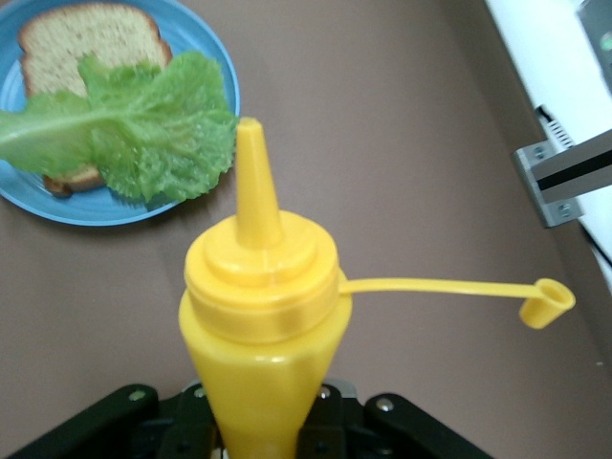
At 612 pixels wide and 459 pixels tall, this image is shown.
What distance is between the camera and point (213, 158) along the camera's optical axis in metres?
0.290

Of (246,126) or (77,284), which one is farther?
(77,284)

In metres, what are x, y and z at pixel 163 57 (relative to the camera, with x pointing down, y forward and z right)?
(-0.146, 0.309, -0.121)

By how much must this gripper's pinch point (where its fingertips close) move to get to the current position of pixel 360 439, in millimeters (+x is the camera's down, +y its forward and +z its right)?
(0, -58, 26)

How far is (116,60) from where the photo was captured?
29.8 centimetres

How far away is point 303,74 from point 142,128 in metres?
0.163

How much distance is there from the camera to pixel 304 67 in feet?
1.174

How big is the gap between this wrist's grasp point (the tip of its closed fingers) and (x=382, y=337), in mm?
171

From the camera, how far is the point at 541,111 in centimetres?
38.9

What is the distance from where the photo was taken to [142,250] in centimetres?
30.0

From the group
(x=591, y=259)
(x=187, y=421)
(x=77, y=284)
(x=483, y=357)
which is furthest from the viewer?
(x=591, y=259)

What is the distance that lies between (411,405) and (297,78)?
0.317 m

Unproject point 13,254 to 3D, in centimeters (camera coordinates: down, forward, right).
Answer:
(1.8, 28.5, -22.9)

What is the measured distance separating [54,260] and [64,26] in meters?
0.192

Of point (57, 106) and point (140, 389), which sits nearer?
point (140, 389)

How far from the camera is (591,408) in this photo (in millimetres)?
329

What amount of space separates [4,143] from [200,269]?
242 mm

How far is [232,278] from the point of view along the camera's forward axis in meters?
0.080

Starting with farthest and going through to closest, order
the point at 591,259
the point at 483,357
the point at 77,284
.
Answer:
the point at 591,259
the point at 483,357
the point at 77,284

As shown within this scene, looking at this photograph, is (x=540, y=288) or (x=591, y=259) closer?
(x=540, y=288)

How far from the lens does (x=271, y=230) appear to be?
3.28 inches

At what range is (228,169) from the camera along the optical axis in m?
0.294

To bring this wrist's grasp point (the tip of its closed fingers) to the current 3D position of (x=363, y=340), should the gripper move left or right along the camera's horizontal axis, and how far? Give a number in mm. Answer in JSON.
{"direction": "right", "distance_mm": 58}

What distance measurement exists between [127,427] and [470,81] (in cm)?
41.6

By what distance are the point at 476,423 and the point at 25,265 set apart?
0.388 m

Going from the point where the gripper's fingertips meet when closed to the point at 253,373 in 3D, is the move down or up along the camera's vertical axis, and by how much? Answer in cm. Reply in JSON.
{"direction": "up", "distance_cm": 2.8}

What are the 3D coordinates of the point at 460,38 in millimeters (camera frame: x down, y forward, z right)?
(-207, 394, 163)
